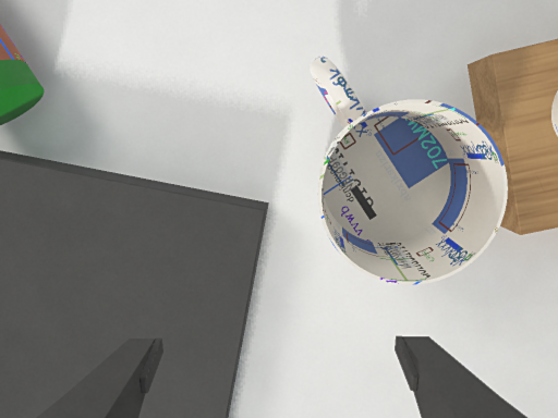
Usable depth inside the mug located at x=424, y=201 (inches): 2.5 inches
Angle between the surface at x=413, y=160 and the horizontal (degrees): 0°
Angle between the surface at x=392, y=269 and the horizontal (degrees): 88°
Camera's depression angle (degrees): 81°
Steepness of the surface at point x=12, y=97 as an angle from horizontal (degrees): 90°
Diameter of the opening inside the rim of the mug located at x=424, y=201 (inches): 3.2 inches
